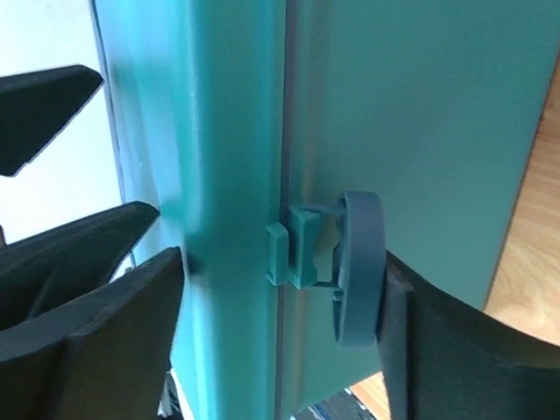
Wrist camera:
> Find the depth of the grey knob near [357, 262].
122 mm
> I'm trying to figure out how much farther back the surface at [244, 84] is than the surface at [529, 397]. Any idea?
69 mm
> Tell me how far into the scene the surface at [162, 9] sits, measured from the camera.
116 mm
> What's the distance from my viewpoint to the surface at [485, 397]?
60 mm
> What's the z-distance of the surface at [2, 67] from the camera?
728 mm
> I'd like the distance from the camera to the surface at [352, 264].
122 mm
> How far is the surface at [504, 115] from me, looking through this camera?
178 mm
